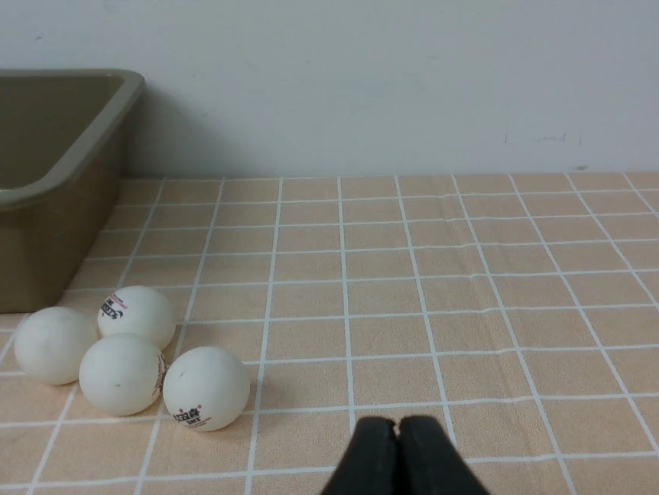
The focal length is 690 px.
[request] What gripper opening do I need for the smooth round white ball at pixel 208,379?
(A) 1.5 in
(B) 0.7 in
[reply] A
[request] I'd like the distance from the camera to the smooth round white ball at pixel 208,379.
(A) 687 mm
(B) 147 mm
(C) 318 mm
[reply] C
